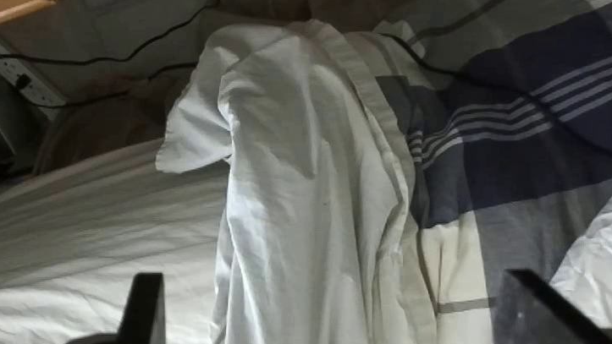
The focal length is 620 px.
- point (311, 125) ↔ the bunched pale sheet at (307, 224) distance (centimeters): 8.2
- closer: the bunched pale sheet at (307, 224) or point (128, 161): bunched pale sheet at (307, 224)
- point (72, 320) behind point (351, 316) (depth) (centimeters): 8.9
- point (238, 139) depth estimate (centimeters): 48.9
